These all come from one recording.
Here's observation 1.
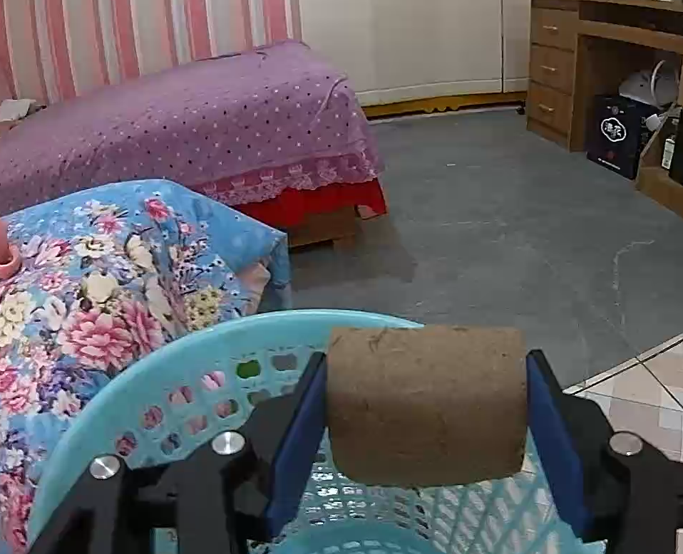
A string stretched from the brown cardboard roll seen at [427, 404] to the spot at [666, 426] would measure 793 mm.
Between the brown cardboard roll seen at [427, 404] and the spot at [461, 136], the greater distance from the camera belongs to the spot at [461, 136].
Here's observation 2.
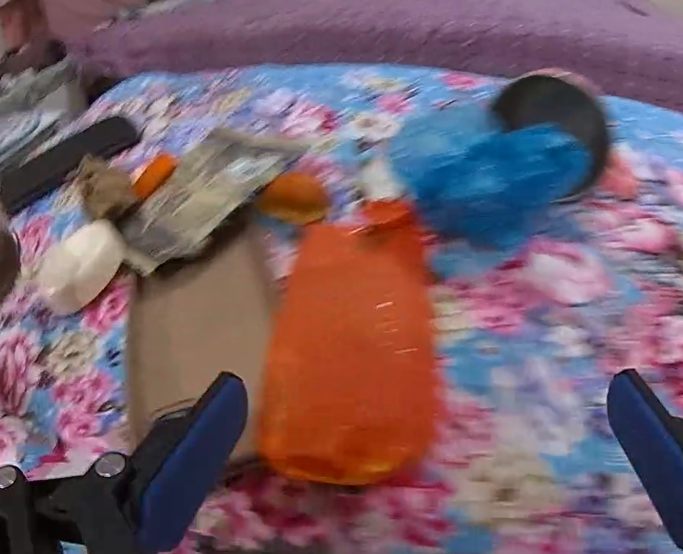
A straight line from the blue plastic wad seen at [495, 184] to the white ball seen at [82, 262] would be 218 mm long.
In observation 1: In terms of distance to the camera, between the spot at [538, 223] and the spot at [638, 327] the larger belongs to the spot at [538, 223].
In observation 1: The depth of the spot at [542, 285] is 1020 mm.
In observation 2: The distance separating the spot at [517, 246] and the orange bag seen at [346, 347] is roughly 108 mm.
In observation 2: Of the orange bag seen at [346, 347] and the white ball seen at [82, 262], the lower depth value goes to the orange bag.
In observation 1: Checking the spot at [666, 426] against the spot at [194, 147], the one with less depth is the spot at [666, 426].
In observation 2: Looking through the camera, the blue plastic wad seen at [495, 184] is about 185 mm away.
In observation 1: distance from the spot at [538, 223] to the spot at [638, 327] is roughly 527 mm
